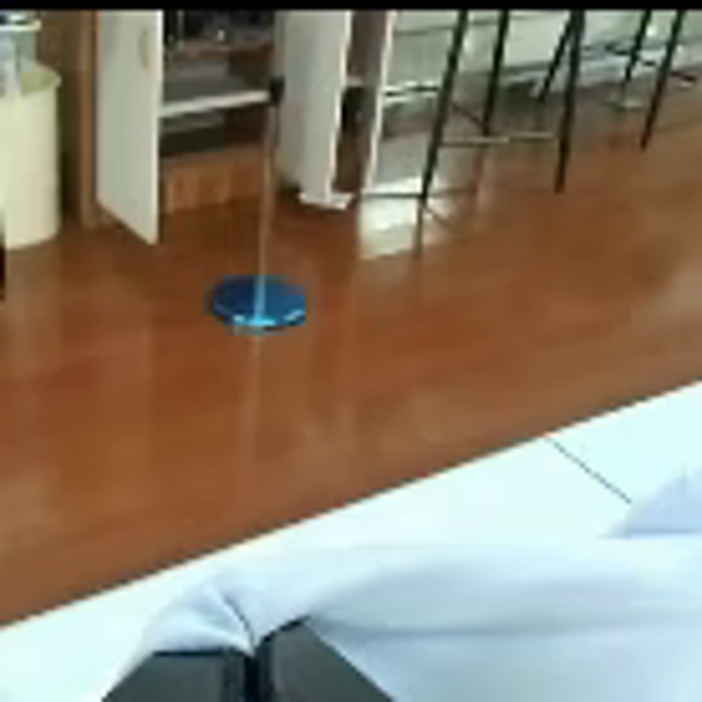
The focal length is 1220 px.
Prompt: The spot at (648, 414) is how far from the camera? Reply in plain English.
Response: Approximately 129.0 cm.

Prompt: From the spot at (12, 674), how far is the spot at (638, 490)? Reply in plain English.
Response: Straight line: 61.1 cm.

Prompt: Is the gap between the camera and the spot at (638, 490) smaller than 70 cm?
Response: no

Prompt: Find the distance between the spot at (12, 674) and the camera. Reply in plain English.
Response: The spot at (12, 674) sits about 87.9 cm away.

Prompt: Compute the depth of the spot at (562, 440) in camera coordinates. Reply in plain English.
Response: I'd say 123.2 cm.

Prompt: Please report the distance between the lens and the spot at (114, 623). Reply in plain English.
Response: I'd estimate 93.5 cm.

